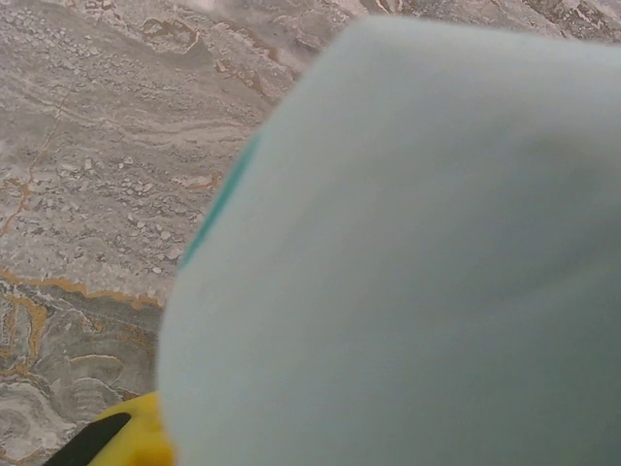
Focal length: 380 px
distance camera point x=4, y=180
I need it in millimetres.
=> 131 millimetres
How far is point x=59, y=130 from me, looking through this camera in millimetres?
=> 140 millimetres
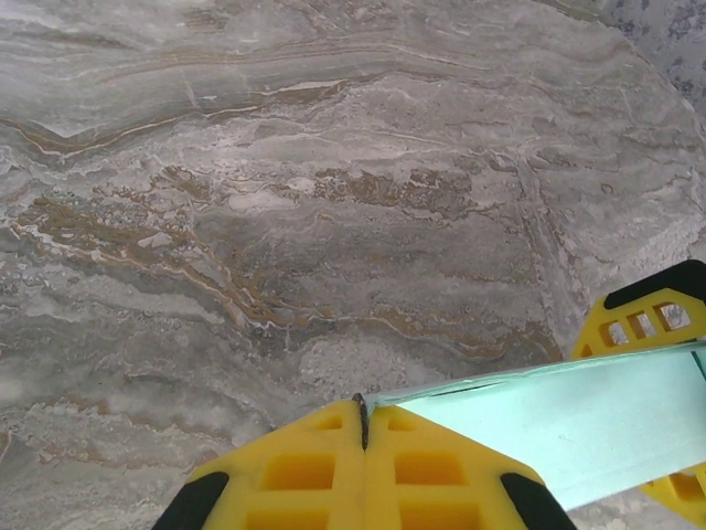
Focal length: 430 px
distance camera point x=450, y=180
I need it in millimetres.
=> 319 millimetres
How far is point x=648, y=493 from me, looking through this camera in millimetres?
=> 167 millimetres
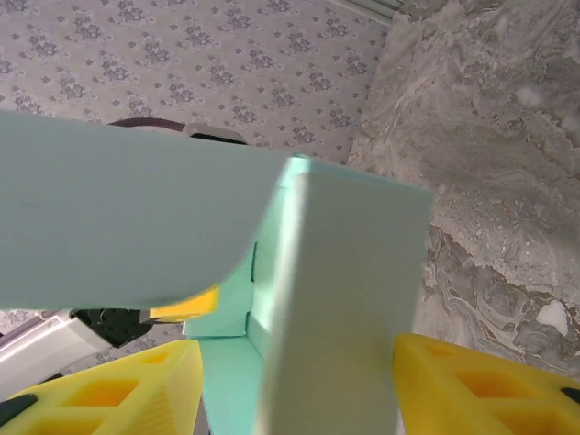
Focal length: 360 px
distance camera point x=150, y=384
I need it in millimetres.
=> 67 millimetres
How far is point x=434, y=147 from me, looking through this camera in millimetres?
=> 412 millimetres
